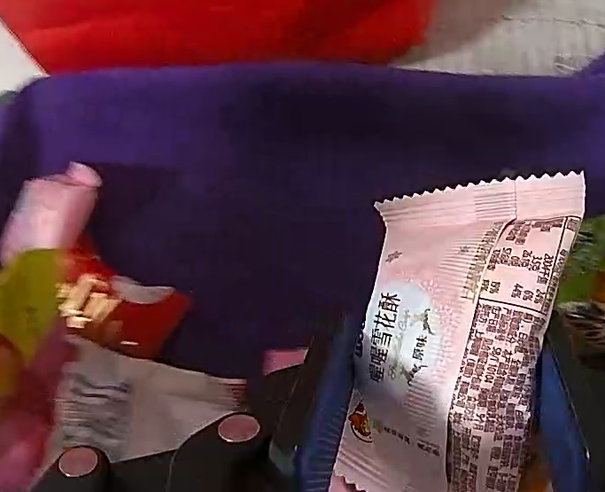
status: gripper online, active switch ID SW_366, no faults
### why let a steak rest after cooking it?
Resting lets the juices settle back through the meat so fewer run out when you cut it.

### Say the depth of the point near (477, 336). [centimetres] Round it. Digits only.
10

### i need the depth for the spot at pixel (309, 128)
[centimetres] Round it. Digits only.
21

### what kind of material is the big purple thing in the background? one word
Fabric

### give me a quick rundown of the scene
A gripper is holding a pale pink snack packet with Chinese text on it, on the right side of the view. Behind it is a purple cloth with something bright red above it. More wrappers, including red and pink ones, are on the left, and they look a bit blurry.

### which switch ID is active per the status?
The active switch ID is SW_366.

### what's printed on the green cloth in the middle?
The cloth in the middle is purple, not green, and it looks plain with no print.

